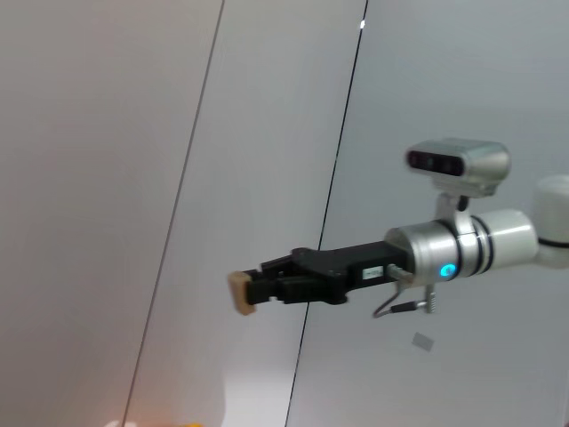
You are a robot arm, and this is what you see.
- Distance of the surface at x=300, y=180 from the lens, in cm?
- 85.1 centimetres
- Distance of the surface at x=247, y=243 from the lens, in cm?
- 73.1 centimetres
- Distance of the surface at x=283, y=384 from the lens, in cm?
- 87.6 centimetres
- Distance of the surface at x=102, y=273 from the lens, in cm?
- 51.0 centimetres
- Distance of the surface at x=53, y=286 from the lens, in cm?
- 46.3 centimetres
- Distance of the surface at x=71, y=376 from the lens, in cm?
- 49.0 centimetres
